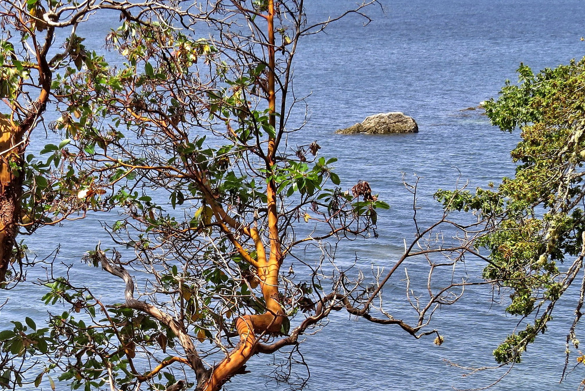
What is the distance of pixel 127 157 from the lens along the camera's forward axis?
27.6 feet

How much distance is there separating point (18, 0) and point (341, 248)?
2325cm

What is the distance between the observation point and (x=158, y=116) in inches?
293

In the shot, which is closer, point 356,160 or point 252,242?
point 252,242

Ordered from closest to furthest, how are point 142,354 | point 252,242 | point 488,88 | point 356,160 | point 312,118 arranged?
point 252,242
point 142,354
point 356,160
point 312,118
point 488,88

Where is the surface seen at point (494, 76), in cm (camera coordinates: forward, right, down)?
(7057, 1570, -926)

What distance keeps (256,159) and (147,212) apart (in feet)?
29.5

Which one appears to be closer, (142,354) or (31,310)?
(142,354)

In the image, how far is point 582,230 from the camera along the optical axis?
1012 cm

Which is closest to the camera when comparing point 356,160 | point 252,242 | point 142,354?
point 252,242

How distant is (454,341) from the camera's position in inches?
937

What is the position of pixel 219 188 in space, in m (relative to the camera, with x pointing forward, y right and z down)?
(7.10, -0.59, -0.06)

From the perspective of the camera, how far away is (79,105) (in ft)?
22.6

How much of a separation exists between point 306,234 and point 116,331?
21.4m

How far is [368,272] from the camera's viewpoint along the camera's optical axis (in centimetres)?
2658

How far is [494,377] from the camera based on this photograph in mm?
23358

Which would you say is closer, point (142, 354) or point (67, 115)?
point (67, 115)

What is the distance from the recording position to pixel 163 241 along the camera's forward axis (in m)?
7.30

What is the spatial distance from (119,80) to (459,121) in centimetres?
4546

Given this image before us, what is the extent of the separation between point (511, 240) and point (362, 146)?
32.8m

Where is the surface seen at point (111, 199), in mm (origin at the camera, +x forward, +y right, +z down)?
(7354, -1524, 31)

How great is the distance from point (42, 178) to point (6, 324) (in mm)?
16935

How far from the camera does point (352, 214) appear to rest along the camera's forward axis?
7.08m
